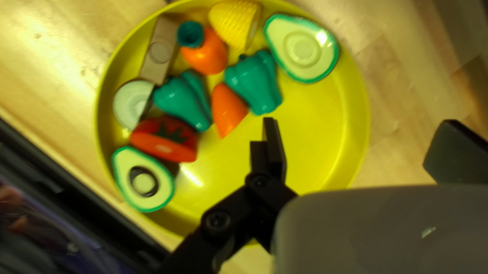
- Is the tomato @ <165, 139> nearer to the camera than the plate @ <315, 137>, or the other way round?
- The tomato.
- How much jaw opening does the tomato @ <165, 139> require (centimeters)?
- 5.2 cm.
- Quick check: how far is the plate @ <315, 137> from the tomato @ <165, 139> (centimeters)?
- 14.9 cm.
